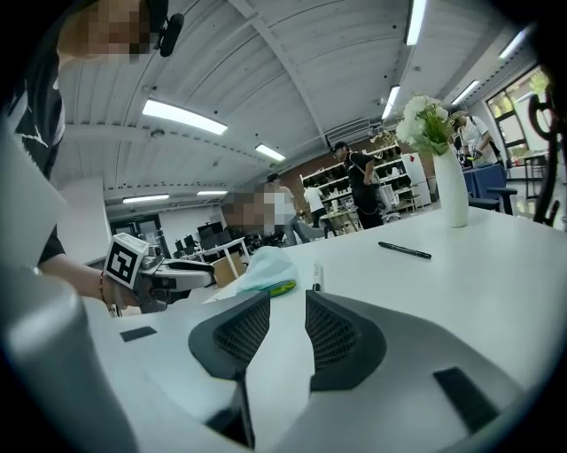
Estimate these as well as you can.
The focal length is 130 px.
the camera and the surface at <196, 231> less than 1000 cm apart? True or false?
True
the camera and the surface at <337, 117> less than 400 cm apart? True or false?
True
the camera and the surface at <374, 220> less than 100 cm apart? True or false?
False
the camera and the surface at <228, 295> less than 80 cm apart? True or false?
True
